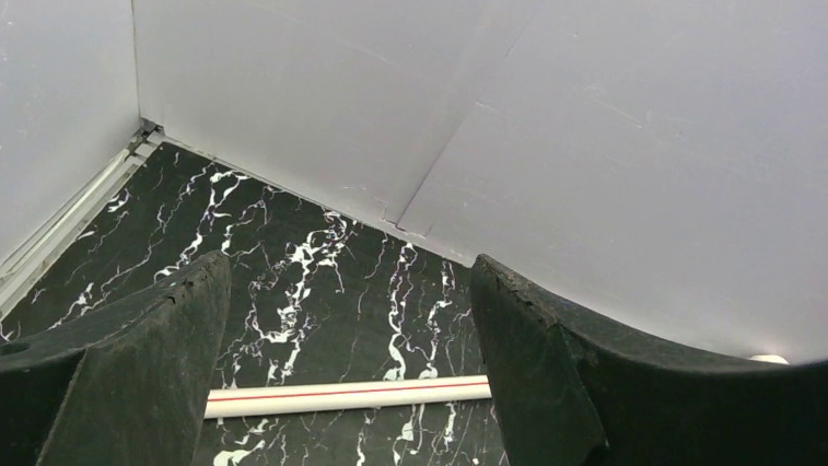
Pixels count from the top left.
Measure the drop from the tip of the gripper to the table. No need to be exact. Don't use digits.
thirty-eight centimetres
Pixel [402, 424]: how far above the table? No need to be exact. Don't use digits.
zero centimetres
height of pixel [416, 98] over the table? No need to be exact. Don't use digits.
twenty centimetres
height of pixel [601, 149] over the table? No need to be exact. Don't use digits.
twenty-four centimetres
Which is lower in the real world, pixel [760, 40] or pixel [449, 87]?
pixel [449, 87]
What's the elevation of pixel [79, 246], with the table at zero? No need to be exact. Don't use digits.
zero centimetres
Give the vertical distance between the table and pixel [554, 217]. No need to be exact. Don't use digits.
twelve centimetres
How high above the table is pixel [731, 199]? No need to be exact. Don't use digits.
twenty-four centimetres
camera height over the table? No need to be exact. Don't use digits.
fifty centimetres
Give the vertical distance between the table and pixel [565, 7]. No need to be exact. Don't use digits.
thirty-five centimetres
